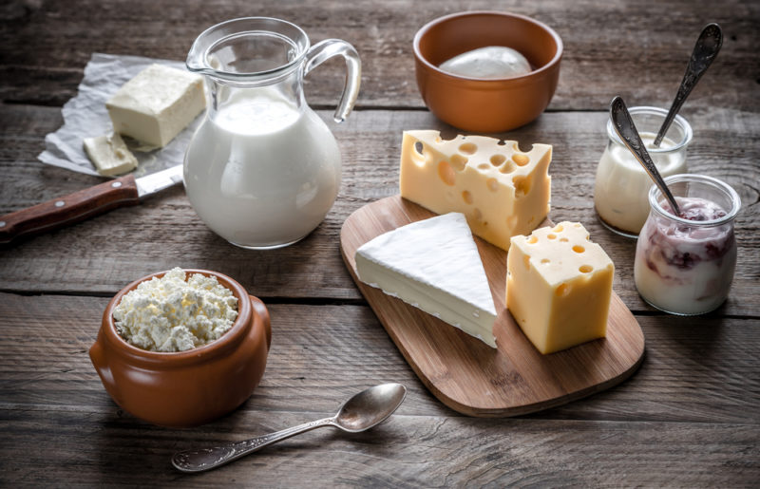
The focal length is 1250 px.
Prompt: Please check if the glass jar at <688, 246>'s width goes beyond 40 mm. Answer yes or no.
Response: yes

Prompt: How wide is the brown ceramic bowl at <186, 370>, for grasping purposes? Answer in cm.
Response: Best guess: 10.4 cm.

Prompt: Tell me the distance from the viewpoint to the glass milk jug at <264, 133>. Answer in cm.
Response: Its depth is about 87.7 cm.

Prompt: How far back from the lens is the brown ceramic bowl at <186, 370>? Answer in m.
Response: It's 0.754 m away.

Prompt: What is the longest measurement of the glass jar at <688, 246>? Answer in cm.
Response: It's about 9.7 cm long.

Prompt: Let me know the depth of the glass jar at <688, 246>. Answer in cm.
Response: Estimated at 84.2 cm.

